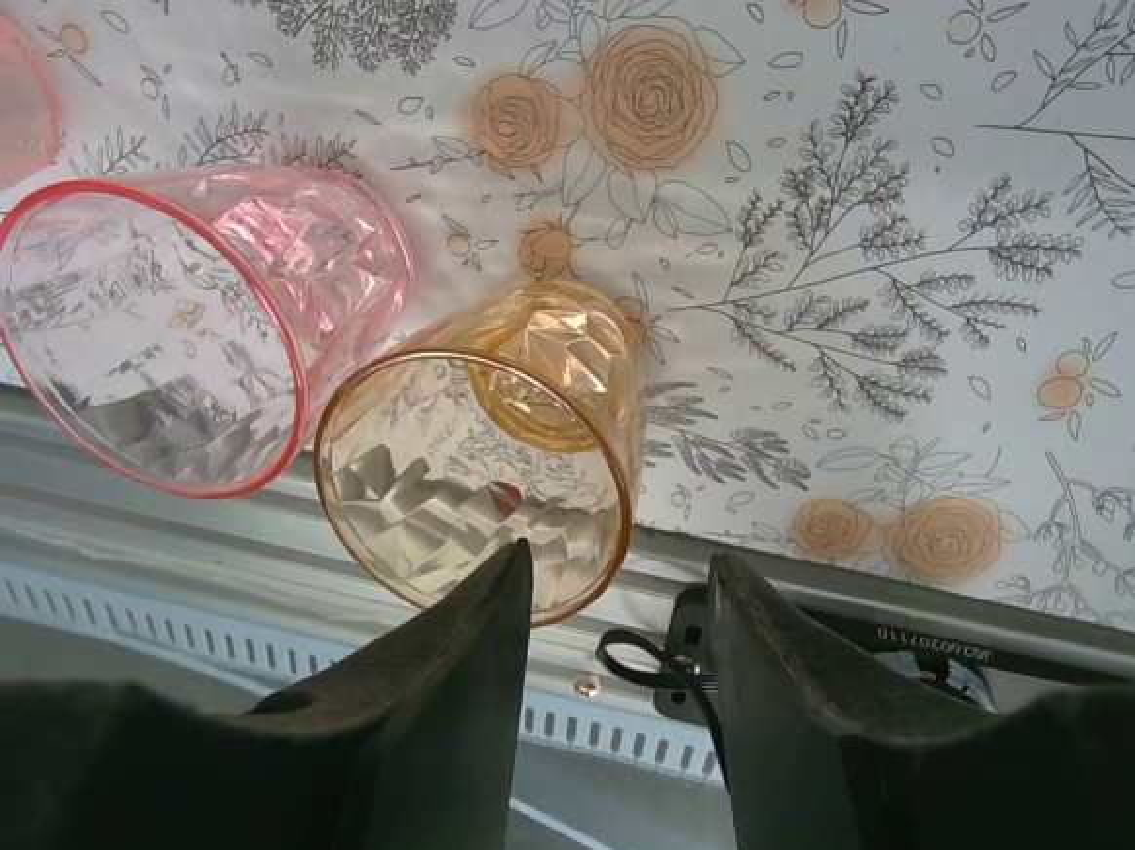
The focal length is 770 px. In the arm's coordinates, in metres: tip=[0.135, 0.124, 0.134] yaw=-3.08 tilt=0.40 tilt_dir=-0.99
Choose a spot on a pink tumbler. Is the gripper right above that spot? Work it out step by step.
Pink tumbler: at (158, 312)
Going straight down, the gripper lands at: (701, 339)
Gap right in the picture ≈ -0.167 m
Gap up in the picture ≈ 0.012 m
Picture right, in the arm's axes = (cos(yaw), sin(yaw)) = (cos(-3.08), sin(-3.08)) = (-0.998, -0.062)
Picture up, in the arm's axes = (-sin(yaw), cos(yaw)) = (0.062, -0.998)
Move = gap right × picture right + gap up × picture up = -0.167 × (-0.998, -0.062) + 0.012 × (0.062, -0.998) = (0.167, -0.002) m
Goal = tip + move = (0.135, 0.124) + (0.167, -0.002) = (0.302, 0.122) m
Length of the move = √(0.167² + (-0.002)²) = 0.167 m
Lined up (within 0.02 m)? 0.167 ≥ 0.02, so no
